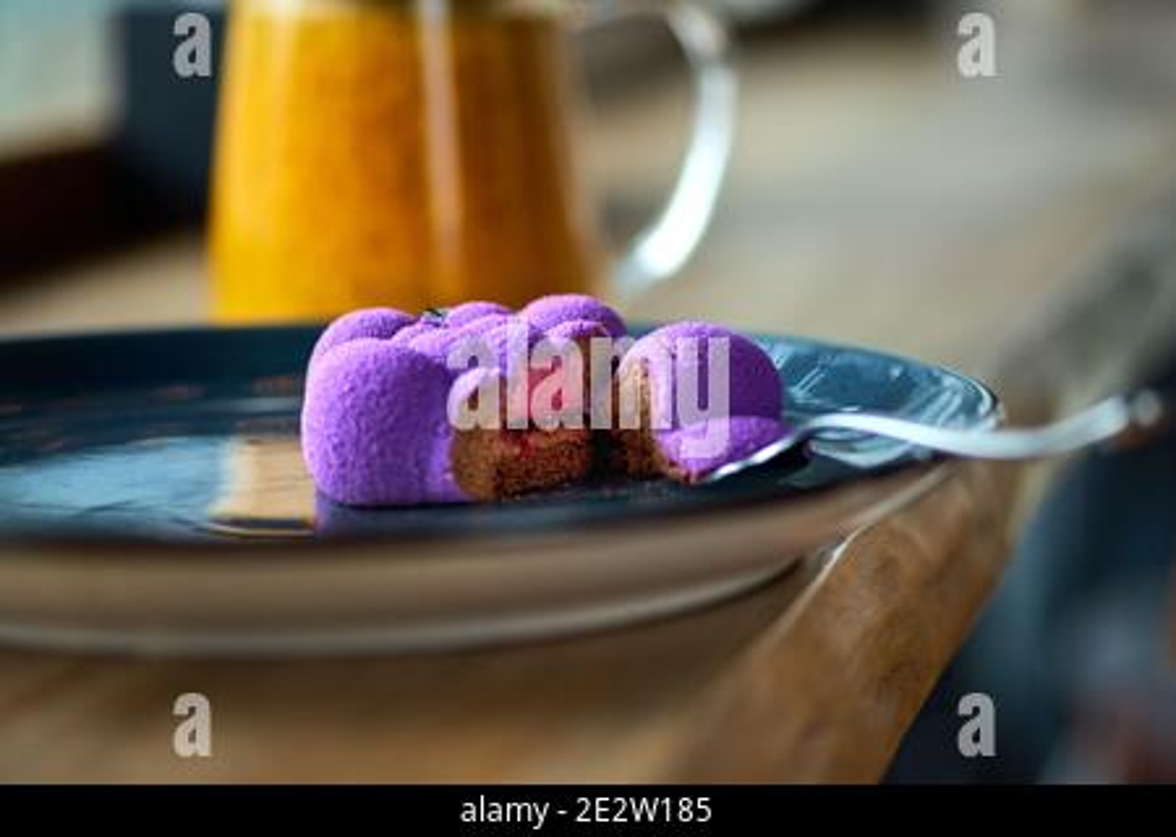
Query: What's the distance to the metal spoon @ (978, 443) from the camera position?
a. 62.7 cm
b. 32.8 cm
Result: a. 62.7 cm
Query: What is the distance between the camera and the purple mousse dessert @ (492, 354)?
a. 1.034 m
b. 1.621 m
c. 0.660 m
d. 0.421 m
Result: c. 0.660 m
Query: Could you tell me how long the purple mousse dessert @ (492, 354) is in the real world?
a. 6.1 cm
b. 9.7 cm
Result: b. 9.7 cm
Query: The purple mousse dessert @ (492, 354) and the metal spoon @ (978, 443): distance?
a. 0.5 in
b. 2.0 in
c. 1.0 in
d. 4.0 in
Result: d. 4.0 in
